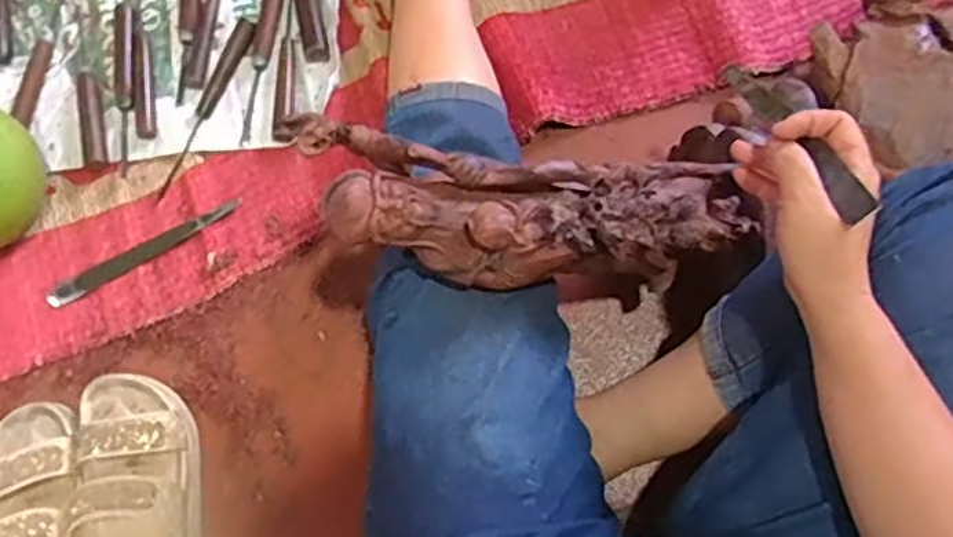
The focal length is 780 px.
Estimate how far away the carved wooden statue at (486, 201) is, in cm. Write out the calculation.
Edge pixels: (276, 137), (739, 195)
True size: about 33.4 cm
Size in the image = sqrt((739 - 276)^2 + (195 - 137)^2) = 467 px
Distance from the camera = focal length * true size / size in the image = 780 * 33.4 / 467 = 55.8 cm
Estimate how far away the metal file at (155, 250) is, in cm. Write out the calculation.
Edge pixels: (47, 303), (239, 202)
True size: about 20.7 cm
Size in the image = sqrt((239 - 47)^2 + (303 - 202)^2) = 217 px
Distance from the camera = focal length * true size / size in the image = 780 * 20.7 / 217 = 74.4 cm
